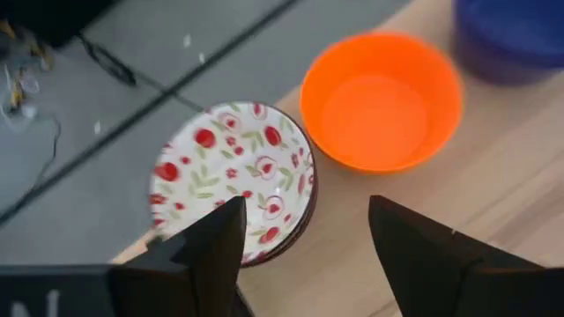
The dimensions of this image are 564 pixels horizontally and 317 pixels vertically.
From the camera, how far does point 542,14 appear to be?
25.1 centimetres

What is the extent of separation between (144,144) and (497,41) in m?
1.631

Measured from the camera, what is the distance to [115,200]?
1.504 metres

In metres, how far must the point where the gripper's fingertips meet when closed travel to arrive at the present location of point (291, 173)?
0.108

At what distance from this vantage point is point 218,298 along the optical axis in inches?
2.93

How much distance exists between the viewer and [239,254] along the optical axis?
9.4 centimetres

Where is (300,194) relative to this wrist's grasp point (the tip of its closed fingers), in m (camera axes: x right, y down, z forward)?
(0.002, 0.004, 0.097)

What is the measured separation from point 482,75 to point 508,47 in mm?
55

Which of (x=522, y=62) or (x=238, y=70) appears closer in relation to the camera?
(x=522, y=62)

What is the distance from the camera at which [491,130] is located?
249mm

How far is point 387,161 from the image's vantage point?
248mm

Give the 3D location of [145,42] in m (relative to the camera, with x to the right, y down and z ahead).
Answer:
(-0.843, -0.729, 1.725)

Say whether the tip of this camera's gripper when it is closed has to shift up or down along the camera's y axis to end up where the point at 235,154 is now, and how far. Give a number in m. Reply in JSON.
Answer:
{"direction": "up", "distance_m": 0.025}

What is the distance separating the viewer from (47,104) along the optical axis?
1.829m

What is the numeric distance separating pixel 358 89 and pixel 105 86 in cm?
191.8

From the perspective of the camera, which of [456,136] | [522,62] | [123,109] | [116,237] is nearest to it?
[522,62]

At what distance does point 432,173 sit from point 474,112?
0.222 feet

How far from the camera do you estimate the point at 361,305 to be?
24.1 cm

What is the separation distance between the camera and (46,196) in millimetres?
1613

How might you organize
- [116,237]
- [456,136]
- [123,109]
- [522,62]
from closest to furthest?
[522,62], [456,136], [116,237], [123,109]

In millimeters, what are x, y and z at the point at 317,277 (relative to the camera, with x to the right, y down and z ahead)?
(30, 103, 254)

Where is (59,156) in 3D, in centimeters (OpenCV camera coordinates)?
(-133.9, -3.6, 168.2)

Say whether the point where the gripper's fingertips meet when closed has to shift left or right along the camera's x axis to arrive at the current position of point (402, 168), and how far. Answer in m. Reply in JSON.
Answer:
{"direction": "right", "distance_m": 0.073}

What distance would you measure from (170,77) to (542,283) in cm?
179.0

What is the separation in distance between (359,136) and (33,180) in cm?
211.6

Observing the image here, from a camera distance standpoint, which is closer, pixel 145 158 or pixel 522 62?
pixel 522 62
